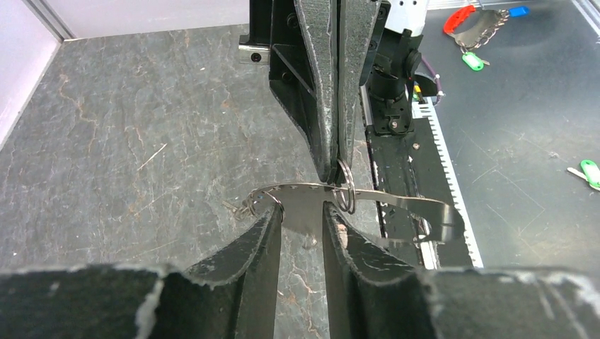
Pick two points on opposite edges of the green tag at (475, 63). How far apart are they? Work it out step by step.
True size ~ 4.7 cm
Edge pixels: (465, 53), (481, 69)
Size in pixels = sqrt((481 - 465)**2 + (69 - 53)**2) = 23 px
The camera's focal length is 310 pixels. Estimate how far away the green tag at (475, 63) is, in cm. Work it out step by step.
Distance from the camera = focal length * true size / size in pixels = 310 * 4.7 / 23 = 63.3 cm
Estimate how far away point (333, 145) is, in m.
0.126
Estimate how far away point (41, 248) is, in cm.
48.2
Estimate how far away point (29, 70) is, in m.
0.686
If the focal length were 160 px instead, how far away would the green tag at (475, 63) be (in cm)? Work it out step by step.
Distance from the camera = focal length * true size / size in pixels = 160 * 4.7 / 23 = 32.7 cm
